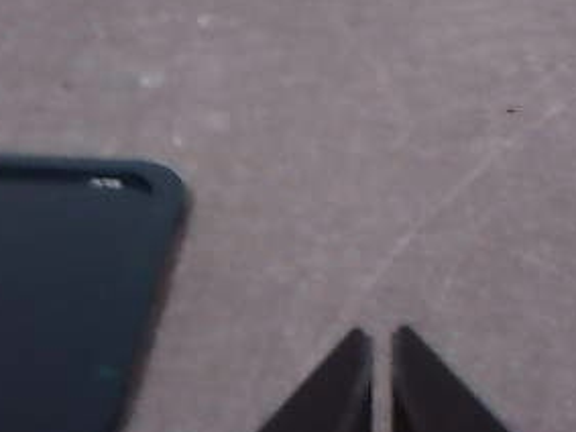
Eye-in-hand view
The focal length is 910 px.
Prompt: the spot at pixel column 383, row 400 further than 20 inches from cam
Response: Nope

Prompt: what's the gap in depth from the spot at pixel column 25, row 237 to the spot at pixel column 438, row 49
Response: I'd say 6.6 inches.

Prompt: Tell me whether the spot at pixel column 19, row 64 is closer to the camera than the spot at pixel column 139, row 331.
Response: Nope

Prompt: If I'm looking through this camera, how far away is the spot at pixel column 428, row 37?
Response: It's 21.4 inches away.

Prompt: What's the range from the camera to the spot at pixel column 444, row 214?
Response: That's 15.3 inches.

